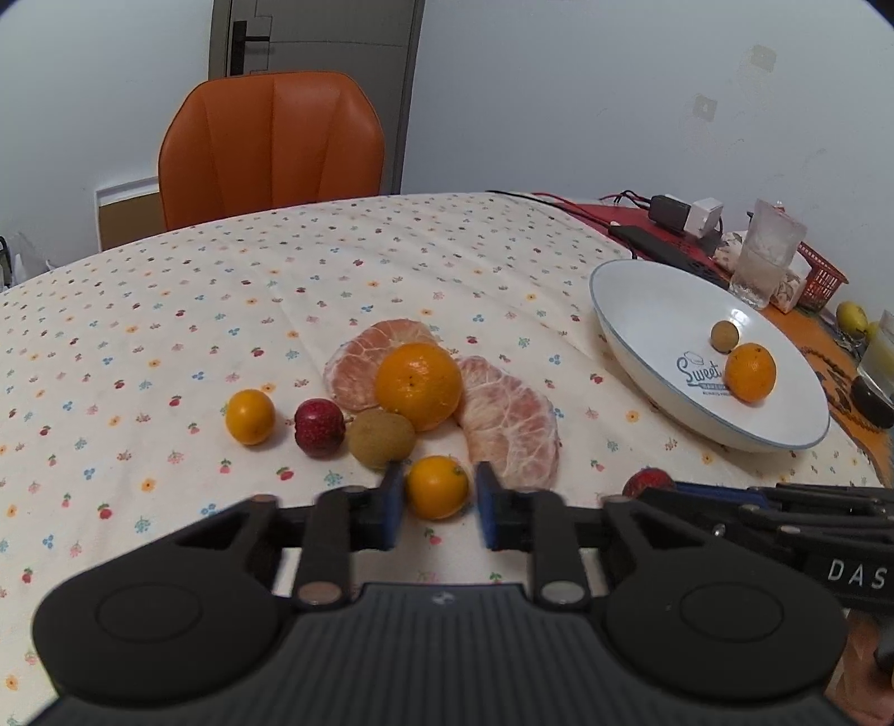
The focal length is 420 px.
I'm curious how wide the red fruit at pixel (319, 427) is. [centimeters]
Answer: around 2.2 centimeters
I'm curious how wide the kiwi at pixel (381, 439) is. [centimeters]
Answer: around 2.7 centimeters
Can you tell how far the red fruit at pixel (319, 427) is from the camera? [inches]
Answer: around 6.5 inches
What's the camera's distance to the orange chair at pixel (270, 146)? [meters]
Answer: around 0.737 meters
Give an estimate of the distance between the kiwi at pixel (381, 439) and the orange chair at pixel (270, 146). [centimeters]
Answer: around 84.2 centimeters
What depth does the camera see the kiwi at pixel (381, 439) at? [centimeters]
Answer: around 16.1 centimeters
